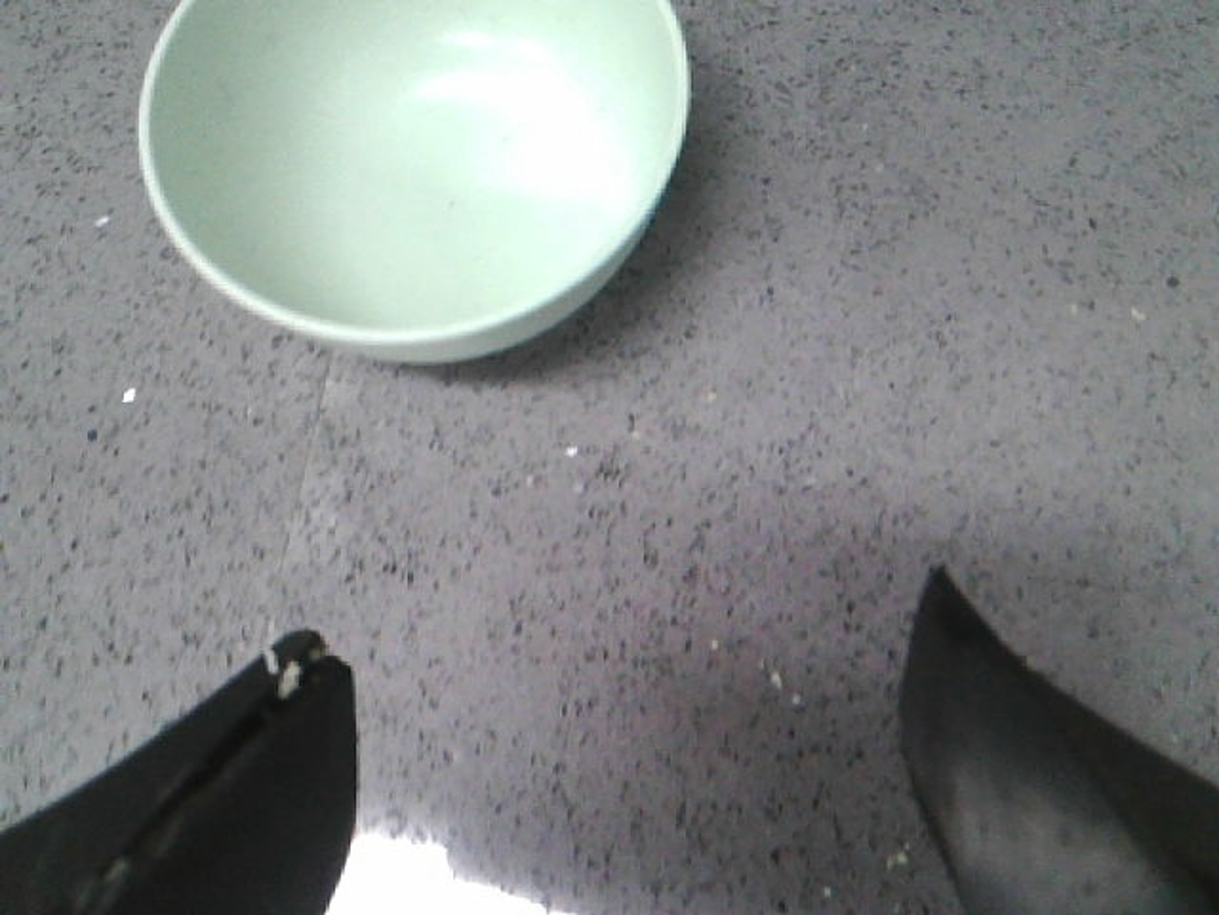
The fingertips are 12.4 cm off the counter.
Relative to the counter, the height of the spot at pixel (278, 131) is 2.0 cm.
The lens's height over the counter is 24.5 cm.
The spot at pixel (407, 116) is 0.0 cm above the counter.
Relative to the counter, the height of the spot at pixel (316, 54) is 2.5 cm.
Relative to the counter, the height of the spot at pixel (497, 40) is 1.5 cm.
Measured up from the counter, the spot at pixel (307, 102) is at 1.8 cm.
